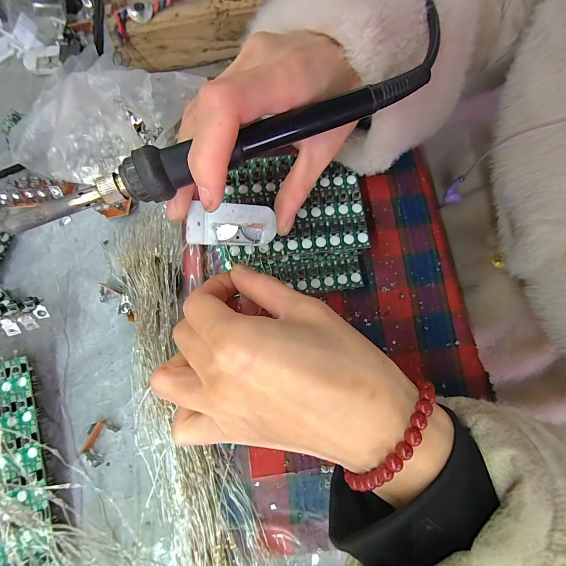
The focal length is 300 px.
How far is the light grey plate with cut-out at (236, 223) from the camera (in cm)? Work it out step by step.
Edges: (185, 222), (276, 226)
True span ≈ 5.2 cm
Span in pixels = √((276 - 185)² + (226 - 222)²) = 91 px
Depth = focal length × true span / span in pixels = 300 × 5.2 / 91 = 17.1 cm
